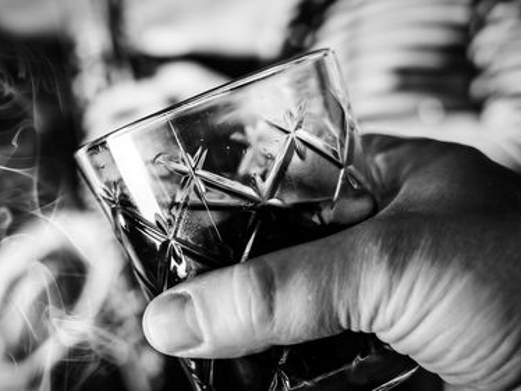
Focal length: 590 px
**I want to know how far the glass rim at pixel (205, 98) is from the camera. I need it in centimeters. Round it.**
17 cm

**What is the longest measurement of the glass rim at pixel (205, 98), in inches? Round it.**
3 in

